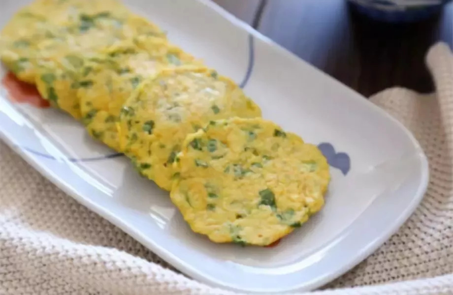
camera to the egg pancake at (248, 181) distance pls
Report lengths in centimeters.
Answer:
40.9 cm
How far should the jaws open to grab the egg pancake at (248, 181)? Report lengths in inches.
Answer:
3.0 in
